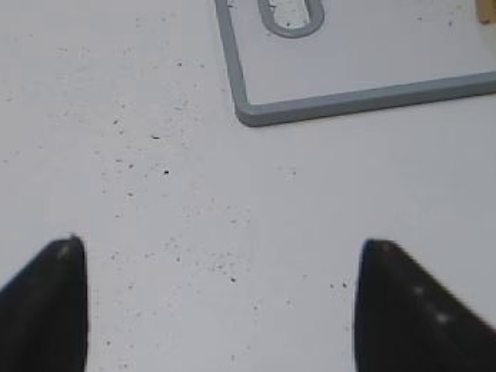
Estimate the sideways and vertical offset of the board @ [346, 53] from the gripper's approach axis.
8.0 cm to the right and 4.8 cm down
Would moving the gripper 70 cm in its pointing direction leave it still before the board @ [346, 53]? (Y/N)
N
